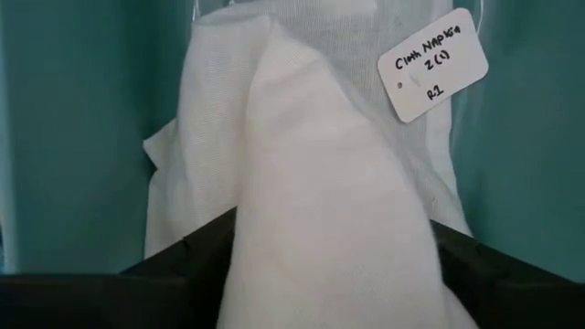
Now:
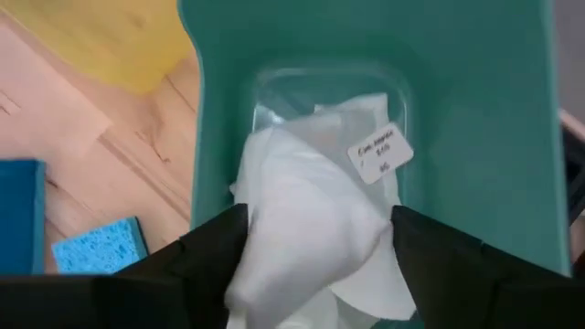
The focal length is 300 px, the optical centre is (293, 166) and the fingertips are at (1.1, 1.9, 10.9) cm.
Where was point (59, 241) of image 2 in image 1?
out of view
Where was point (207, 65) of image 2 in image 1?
out of view
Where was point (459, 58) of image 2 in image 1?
out of view
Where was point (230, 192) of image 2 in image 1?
[148, 155]
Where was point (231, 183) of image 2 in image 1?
[154, 132]
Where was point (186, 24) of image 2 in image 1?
out of view
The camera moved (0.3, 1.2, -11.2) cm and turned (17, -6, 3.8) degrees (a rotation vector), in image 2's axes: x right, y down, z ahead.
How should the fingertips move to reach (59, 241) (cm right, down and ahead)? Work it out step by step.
In image 1: out of view, so can't triangulate
Depth ≈ 23.5 cm
Right of the camera ≈ -18.6 cm
Down from the camera ≈ 6.0 cm
From the fingertips = (right, down, depth) - fingertips = (-18.6, 6.0, 23.5) - (1.1, 1.9, 10.9) = (-19.7, 4.1, 12.6) cm
Between the fingers? no
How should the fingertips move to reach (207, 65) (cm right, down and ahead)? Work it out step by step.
In image 1: out of view, so can't triangulate
Depth ≈ 18.4 cm
Right of the camera = (x - centre x) × depth / focal length = (207 - 293) × 18.4 / 300 = -5.3 cm
Down from the camera = (y - centre y) × depth / focal length = (65 - 166) × 18.4 / 300 = -6.2 cm
From the fingertips = (right, down, depth) - fingertips = (-5.3, -6.2, 18.4) - (1.1, 1.9, 10.9) = (-6.4, -8.1, 7.5) cm
Between the fingers? no
